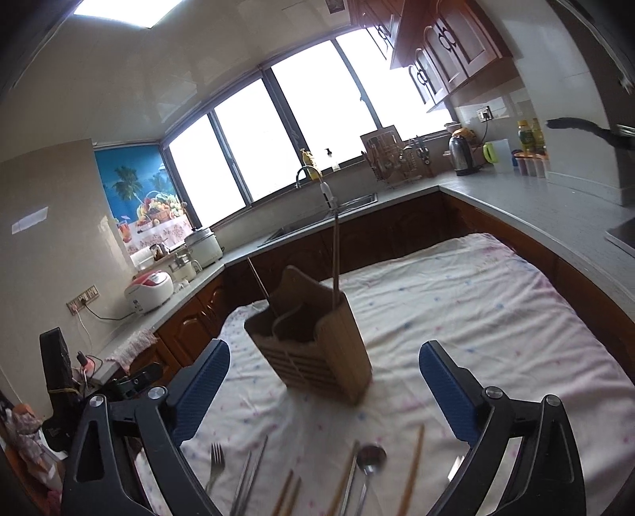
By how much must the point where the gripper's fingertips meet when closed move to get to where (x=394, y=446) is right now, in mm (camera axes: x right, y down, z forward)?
(80, 159, 85)

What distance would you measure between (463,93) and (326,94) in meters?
1.14

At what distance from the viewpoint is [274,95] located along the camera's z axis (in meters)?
1.68

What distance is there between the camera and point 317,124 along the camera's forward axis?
176.1 cm

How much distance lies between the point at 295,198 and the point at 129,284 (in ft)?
4.80

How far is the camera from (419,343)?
0.35 meters

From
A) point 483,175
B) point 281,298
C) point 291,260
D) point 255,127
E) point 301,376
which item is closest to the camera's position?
point 301,376

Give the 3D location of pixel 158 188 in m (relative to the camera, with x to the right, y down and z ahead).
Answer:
(-1.599, -0.814, 1.896)

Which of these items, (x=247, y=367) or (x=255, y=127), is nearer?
(x=247, y=367)

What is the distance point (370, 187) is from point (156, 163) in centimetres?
211.6

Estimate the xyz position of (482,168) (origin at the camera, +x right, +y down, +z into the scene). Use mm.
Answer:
(919, -595, 1098)

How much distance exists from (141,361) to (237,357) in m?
0.71

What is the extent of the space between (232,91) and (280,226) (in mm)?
1408

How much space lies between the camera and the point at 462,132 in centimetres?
126.1

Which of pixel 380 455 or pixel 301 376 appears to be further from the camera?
pixel 301 376

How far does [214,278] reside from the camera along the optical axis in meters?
1.47

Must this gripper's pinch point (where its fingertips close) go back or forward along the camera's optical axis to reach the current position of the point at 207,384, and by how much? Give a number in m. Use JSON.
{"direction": "back", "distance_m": 0.043}

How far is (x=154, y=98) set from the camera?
1.22 meters

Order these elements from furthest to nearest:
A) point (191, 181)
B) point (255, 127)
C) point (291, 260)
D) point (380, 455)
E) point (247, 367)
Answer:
1. point (191, 181)
2. point (255, 127)
3. point (291, 260)
4. point (247, 367)
5. point (380, 455)

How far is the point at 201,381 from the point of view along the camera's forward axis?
8.1 cm

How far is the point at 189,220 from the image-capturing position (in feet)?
7.38

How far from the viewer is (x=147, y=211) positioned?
172.9 cm

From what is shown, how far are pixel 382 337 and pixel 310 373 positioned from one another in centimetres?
15.2

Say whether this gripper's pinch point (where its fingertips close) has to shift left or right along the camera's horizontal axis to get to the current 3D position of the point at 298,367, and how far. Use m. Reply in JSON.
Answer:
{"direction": "left", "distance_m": 0.034}

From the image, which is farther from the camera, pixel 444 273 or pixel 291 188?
pixel 291 188

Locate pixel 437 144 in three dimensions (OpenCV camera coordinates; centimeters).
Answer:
(82.1, -91.7, 144.2)

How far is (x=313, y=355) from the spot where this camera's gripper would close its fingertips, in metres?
0.16
